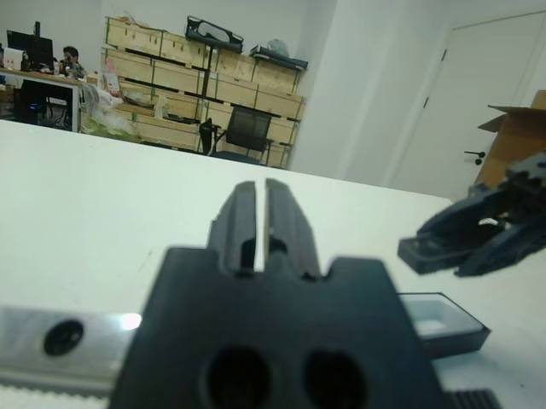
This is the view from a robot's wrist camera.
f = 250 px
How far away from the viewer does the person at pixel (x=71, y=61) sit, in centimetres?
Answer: ~280.0 cm
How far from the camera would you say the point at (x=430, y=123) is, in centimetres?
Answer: ~248.1 cm
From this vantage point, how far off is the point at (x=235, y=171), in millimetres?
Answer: ~560 mm
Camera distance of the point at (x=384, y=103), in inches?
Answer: ~105.0 in
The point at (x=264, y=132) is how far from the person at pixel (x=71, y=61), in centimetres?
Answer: ~238.1 cm
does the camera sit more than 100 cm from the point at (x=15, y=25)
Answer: yes
